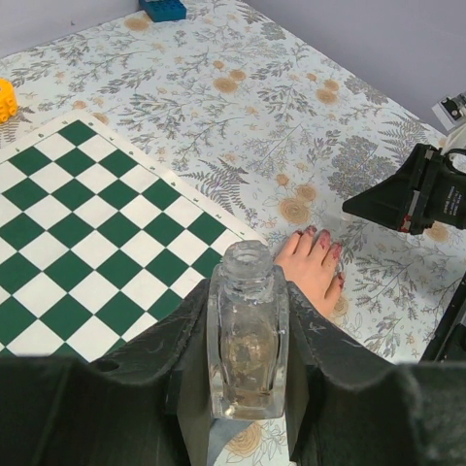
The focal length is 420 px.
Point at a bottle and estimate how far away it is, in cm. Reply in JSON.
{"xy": [248, 303], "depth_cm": 10.4}
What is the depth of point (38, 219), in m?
0.47
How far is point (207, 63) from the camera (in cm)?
71.1
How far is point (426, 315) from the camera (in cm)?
52.8
